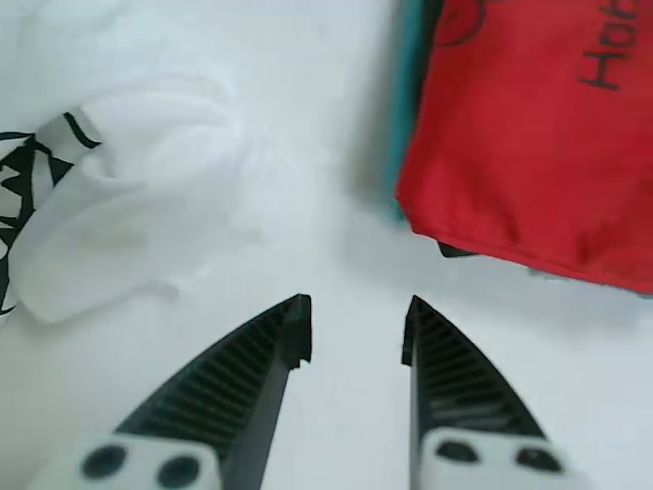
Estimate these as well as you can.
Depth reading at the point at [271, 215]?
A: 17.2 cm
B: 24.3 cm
B
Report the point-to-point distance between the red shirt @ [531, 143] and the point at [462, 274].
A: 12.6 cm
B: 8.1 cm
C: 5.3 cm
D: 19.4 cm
B
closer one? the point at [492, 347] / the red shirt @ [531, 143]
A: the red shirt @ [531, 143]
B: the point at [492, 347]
A
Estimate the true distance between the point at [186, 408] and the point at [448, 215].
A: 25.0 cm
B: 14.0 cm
B
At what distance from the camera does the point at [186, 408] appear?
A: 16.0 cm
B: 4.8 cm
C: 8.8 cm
C
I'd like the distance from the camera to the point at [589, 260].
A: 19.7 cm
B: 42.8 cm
A
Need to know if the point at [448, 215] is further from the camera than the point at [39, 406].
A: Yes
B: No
B
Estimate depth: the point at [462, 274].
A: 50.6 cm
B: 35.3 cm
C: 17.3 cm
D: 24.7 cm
D
